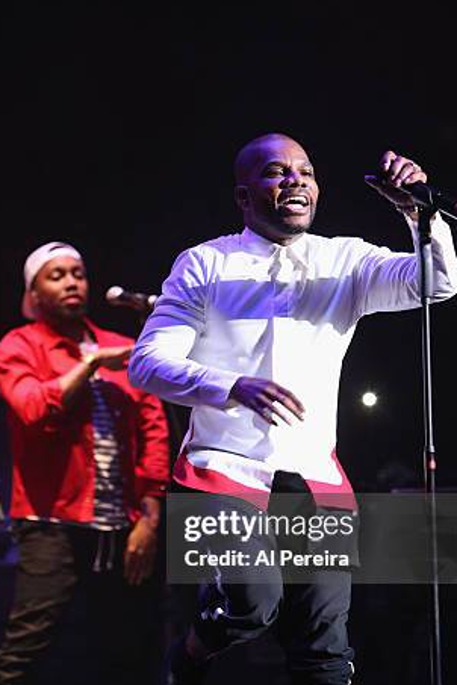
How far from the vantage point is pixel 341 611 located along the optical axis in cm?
731

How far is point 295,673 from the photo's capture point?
7.27 m

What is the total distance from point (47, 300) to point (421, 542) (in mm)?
1961

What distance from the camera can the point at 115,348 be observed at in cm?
1044

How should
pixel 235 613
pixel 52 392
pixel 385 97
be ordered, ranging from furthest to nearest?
pixel 385 97 → pixel 52 392 → pixel 235 613

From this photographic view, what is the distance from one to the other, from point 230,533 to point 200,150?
754cm

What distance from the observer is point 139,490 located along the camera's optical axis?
10.8 metres

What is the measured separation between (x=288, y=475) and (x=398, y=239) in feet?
21.0

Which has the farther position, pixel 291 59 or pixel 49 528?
pixel 291 59

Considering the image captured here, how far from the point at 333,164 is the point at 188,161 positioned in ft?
2.72

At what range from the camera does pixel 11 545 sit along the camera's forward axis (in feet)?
39.9

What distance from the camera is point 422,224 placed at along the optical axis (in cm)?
712

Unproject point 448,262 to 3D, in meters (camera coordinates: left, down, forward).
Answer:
(-0.60, -0.22, 7.51)

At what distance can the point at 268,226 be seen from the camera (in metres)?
7.70

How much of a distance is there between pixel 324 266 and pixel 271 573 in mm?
1016

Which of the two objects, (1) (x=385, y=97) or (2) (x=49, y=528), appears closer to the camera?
(2) (x=49, y=528)

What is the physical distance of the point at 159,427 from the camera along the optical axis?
11.0 metres

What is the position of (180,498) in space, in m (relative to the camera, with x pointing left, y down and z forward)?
(0.13, 0.43, 7.54)

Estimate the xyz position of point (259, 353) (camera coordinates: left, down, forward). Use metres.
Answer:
(-0.08, 0.03, 7.48)

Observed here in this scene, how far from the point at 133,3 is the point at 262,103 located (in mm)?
853

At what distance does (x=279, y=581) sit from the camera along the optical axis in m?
7.17

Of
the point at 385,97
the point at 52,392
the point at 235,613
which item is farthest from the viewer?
the point at 385,97

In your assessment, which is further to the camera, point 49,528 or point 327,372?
point 49,528
